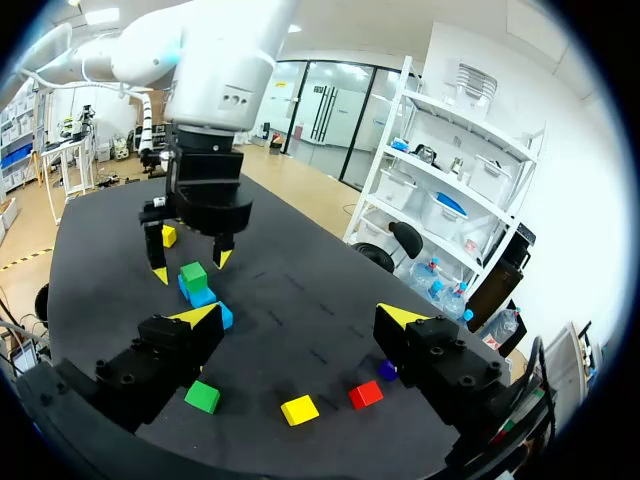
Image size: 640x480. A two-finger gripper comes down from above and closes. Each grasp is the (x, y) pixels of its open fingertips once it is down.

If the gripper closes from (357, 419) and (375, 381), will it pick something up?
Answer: Yes

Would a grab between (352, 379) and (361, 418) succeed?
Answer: Yes

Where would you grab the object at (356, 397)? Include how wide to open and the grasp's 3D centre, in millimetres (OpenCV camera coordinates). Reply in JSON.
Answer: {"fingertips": [[340, 407], [379, 383]], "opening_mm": 73, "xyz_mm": [74, 220, 216]}

